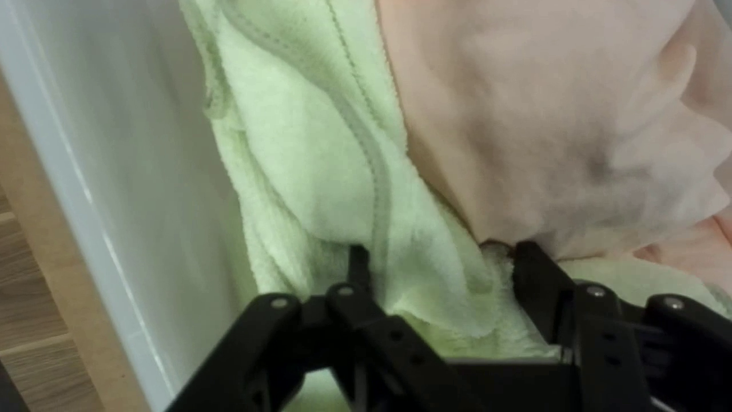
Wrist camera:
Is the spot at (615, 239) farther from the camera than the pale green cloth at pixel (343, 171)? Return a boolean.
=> true
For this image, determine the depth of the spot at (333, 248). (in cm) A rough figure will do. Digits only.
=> 15
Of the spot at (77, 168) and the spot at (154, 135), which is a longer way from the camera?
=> spot at (154, 135)
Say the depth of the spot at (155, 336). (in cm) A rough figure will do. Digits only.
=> 12
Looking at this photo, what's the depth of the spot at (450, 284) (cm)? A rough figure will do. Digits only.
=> 15
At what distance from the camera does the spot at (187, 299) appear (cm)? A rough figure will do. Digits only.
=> 13
